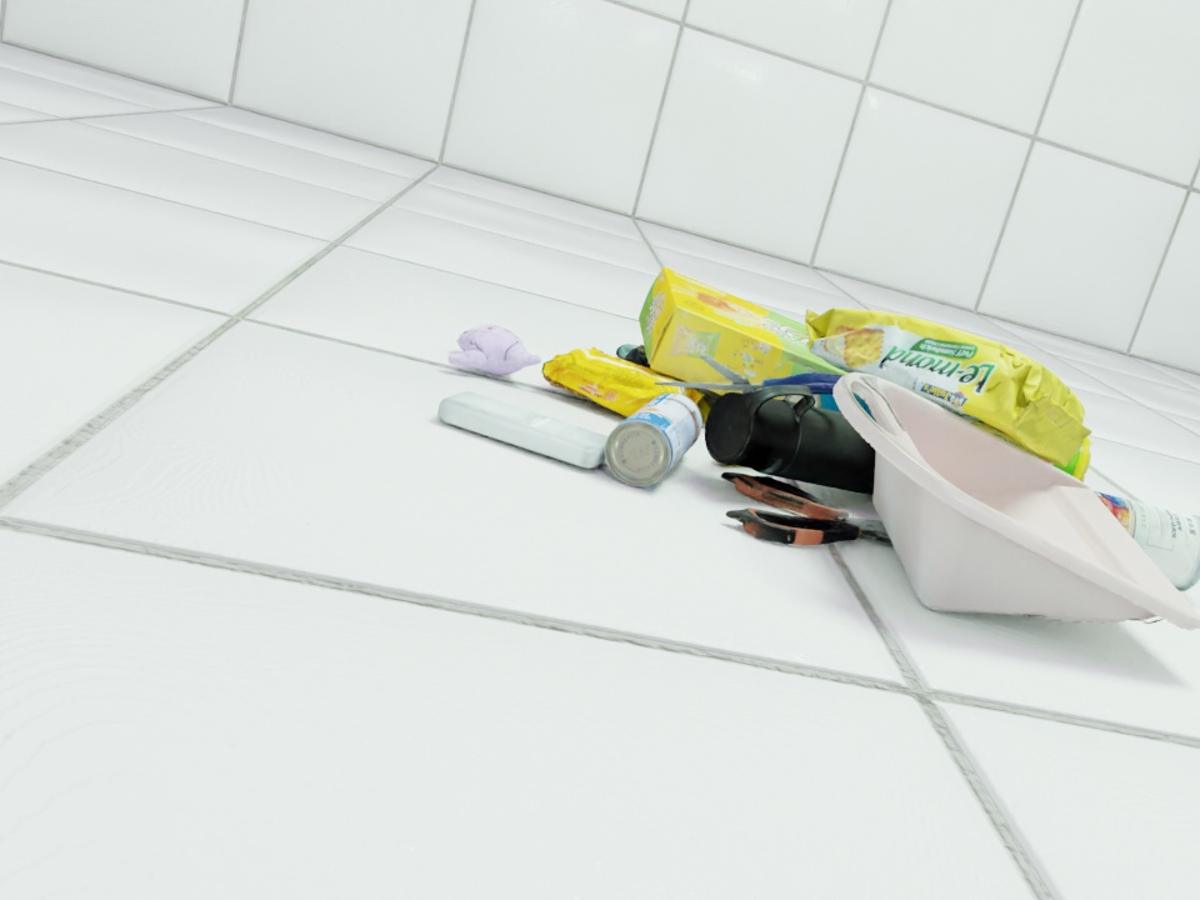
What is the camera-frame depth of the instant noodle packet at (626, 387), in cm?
109.9
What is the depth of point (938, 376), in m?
0.993
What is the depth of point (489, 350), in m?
1.075
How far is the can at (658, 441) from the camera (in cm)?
94.2
